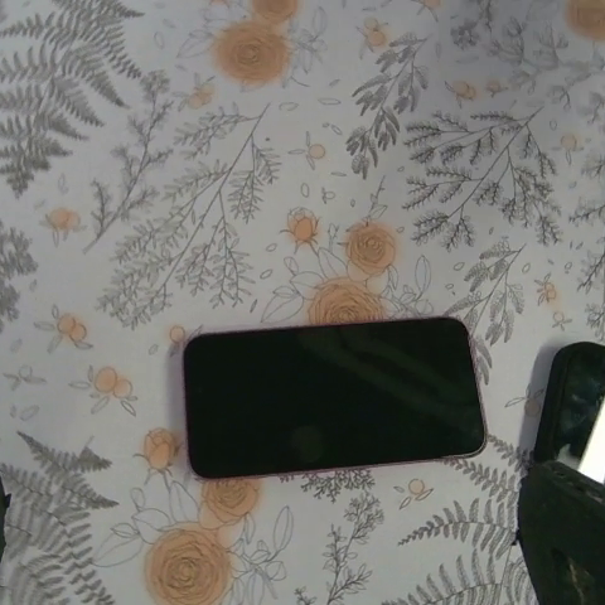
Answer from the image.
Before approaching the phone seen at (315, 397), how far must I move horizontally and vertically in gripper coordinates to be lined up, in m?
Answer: Go 0.029 meters to the right and 0.086 meters down.
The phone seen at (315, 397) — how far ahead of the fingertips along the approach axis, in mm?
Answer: 153 millimeters forward.
